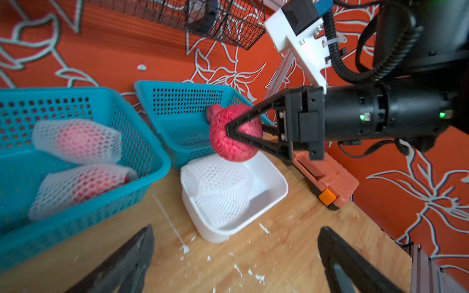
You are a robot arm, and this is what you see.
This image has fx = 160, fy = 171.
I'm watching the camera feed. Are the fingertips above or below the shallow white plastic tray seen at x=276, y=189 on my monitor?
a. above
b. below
b
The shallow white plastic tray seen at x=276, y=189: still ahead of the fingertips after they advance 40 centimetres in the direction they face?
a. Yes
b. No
b
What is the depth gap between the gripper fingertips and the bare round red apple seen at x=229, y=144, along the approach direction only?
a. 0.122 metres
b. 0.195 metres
a
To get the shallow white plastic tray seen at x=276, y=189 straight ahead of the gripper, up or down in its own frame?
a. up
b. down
b
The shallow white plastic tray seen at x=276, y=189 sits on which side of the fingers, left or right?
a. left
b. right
b
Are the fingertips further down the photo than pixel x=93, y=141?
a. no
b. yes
b
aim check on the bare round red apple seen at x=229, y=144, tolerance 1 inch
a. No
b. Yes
b
